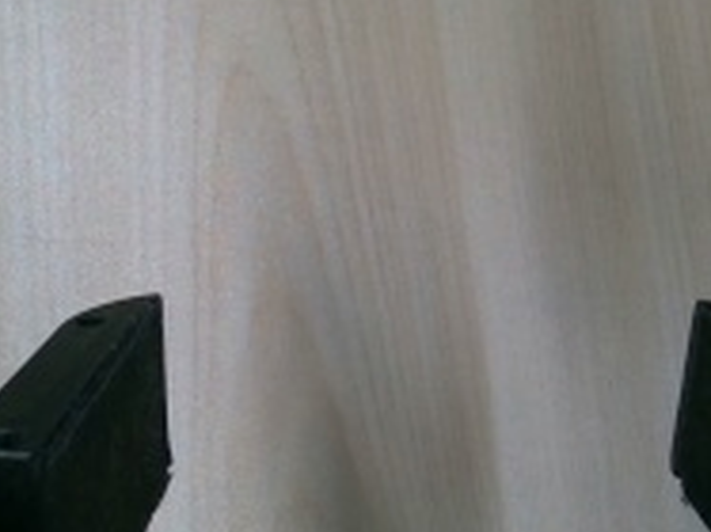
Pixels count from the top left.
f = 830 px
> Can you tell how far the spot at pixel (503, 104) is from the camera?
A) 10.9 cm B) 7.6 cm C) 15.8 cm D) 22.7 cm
C)
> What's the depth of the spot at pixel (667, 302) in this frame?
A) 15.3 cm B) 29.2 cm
A)
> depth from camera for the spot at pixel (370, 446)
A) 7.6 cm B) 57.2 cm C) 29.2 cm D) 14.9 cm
D)
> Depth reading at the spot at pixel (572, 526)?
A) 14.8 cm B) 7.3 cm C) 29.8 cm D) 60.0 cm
A)
